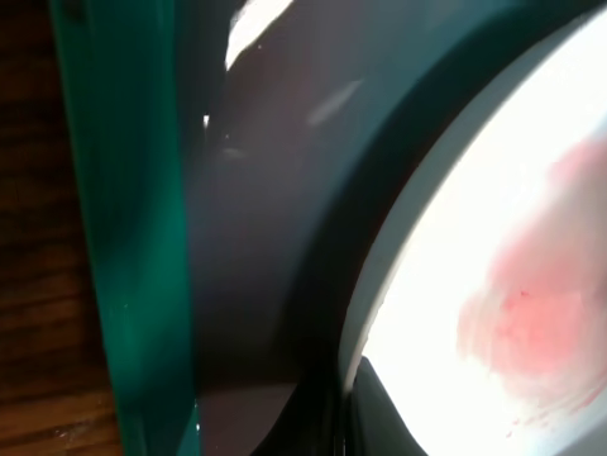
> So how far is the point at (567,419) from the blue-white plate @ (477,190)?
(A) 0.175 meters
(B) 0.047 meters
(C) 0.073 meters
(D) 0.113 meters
D
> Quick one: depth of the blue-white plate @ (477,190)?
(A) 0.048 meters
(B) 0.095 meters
B
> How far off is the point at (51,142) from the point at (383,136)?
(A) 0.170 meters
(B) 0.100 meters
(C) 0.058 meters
C
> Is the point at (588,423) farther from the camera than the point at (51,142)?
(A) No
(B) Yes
B
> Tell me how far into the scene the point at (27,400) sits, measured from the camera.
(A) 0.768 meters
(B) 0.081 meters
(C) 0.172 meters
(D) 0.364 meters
B
